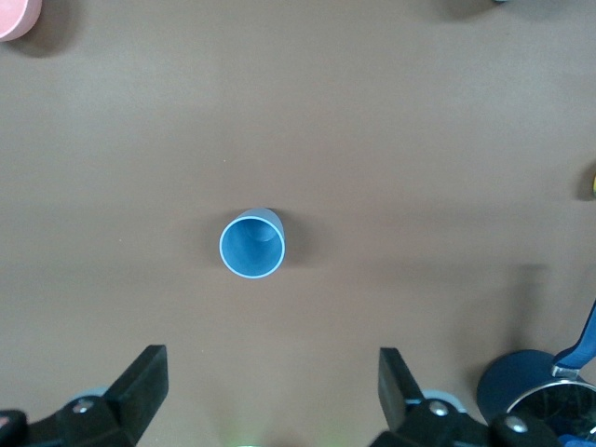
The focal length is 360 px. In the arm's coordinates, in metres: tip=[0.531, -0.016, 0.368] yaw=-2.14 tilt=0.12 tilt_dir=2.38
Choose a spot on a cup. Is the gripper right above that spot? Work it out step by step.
Cup: at (253, 239)
Going straight down, the gripper lands at: (296, 206)
Error right in the image ≈ -0.062 m
Error up in the image ≈ -0.047 m
Image right, in the arm's axes = (cos(yaw), sin(yaw)) = (cos(-2.14), sin(-2.14)) = (-0.539, -0.842)
Image up, in the arm's axes = (-sin(yaw), cos(yaw)) = (0.842, -0.539)
Move = error right × image right + error up × image up = -0.062 × (-0.539, -0.842) + (-0.047) × (0.842, -0.539) = (-0.006, 0.078) m
Target = tip + move = (0.531, -0.016) + (-0.006, 0.078) = (0.525, 0.062) m
Length of the move = √((-0.006)² + 0.078²) = 0.078 m
Lined up (within 0.02 m)? 0.078 ≥ 0.02, so no
